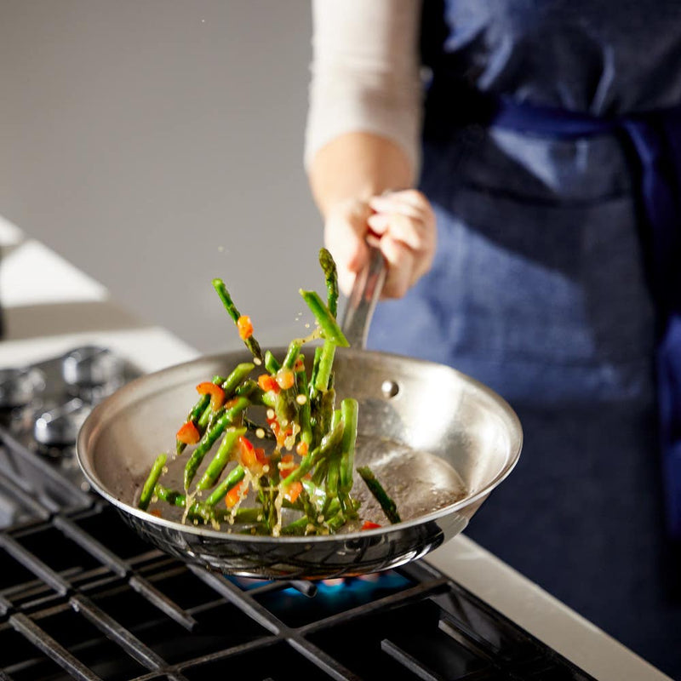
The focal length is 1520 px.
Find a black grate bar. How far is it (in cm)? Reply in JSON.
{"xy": [380, 604], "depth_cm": 91.5}
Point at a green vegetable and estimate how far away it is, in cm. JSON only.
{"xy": [151, 481], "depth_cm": 88.4}
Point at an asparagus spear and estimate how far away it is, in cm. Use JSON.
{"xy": [212, 437], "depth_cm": 86.7}
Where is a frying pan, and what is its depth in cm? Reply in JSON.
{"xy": [393, 437], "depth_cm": 98.2}
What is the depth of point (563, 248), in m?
1.426
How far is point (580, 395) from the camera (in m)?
1.449
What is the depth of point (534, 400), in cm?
145.7
